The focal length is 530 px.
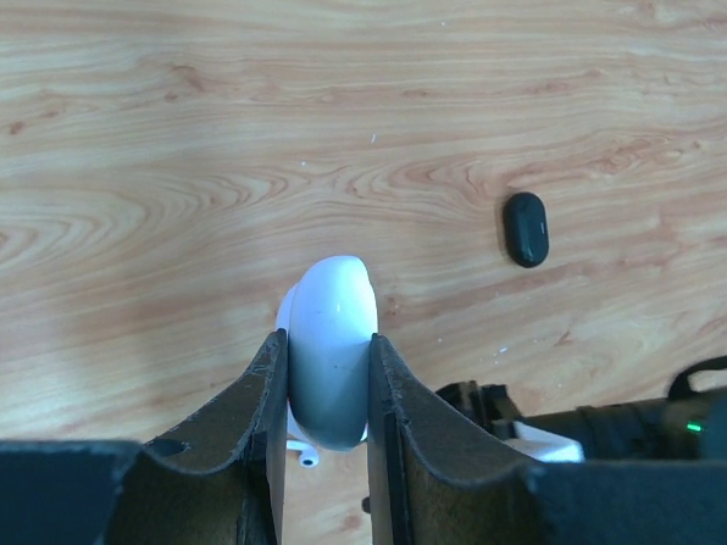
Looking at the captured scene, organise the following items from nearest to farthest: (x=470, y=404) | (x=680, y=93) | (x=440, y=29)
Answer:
(x=470, y=404)
(x=440, y=29)
(x=680, y=93)

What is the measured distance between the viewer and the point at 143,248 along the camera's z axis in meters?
0.343

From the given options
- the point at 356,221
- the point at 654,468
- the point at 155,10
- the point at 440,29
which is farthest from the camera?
the point at 440,29

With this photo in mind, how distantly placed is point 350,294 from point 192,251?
249 mm

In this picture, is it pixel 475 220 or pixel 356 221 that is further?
pixel 475 220

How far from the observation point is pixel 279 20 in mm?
390

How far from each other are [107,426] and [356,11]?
35.6 centimetres

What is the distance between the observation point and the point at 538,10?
1.665 feet

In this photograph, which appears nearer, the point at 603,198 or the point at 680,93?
the point at 603,198

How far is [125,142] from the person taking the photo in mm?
339

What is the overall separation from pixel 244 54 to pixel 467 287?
260 millimetres

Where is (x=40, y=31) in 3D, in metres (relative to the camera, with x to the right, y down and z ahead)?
(-0.200, -0.150, 0.317)

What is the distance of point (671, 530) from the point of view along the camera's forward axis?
1.26 inches

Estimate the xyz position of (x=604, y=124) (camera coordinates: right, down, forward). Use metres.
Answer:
(0.242, -0.149, 0.545)

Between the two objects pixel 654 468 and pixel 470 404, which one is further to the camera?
pixel 470 404

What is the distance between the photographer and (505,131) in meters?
0.487

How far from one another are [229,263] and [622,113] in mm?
437

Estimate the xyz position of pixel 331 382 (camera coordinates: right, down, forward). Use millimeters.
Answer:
(-8, 27, 130)

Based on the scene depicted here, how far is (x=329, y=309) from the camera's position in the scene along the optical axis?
13.5 cm

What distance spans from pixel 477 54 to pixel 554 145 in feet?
0.380

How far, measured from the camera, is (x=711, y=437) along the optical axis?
19.3 cm

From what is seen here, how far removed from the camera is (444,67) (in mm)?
457

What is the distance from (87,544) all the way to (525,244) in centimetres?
46.6
